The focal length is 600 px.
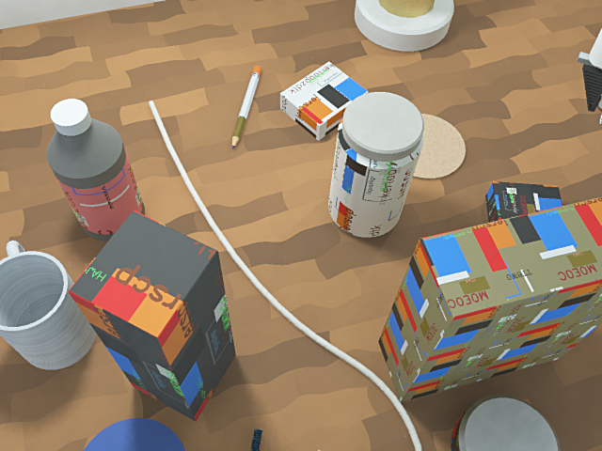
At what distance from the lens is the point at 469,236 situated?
1.348 ft

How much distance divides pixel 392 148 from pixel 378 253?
0.146 m

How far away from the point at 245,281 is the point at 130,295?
0.777 feet

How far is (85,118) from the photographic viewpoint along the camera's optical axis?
50.5 cm

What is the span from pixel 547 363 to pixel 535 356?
44mm

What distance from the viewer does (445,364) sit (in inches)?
18.57

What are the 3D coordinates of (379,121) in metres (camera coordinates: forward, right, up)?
(0.532, 0.070, 0.092)

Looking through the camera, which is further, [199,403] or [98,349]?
[98,349]

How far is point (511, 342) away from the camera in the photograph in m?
0.470

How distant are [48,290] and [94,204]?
92mm

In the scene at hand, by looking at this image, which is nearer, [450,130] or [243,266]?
[243,266]

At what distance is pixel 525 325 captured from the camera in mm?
440

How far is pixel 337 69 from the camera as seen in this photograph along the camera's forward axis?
729mm

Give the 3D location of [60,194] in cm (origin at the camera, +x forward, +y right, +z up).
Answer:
(65.2, -26.1, 3.3)

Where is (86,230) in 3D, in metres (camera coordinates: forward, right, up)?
(0.619, -0.222, -0.005)

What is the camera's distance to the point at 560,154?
2.316 feet

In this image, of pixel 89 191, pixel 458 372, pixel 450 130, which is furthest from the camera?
pixel 450 130

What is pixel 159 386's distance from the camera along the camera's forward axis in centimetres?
48.1

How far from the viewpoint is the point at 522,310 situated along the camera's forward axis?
40.6 cm

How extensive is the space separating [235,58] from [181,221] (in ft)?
0.827

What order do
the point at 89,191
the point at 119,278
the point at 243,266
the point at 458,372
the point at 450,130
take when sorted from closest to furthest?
the point at 119,278, the point at 458,372, the point at 89,191, the point at 243,266, the point at 450,130

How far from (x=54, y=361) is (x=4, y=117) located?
32.9 centimetres

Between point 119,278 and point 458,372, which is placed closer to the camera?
point 119,278
